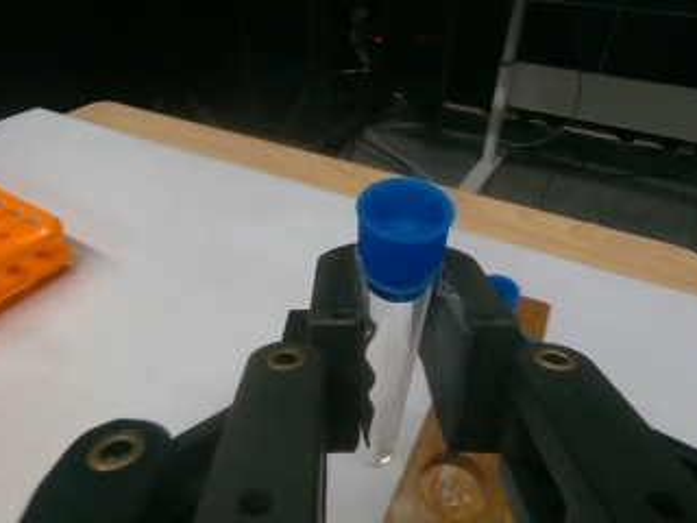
closer to viewer point (86,81) vs point (343,332) ... point (343,332)
the blue-capped tube at (397,327) depth value ... 8.0 cm
distance from camera to point (125,151) ... 53.6 cm
